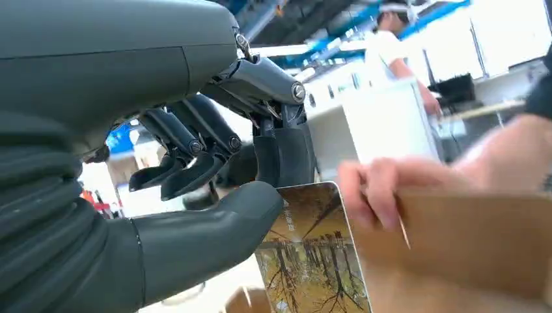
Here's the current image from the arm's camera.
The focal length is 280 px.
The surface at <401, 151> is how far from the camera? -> Estimated at 0.533 metres.
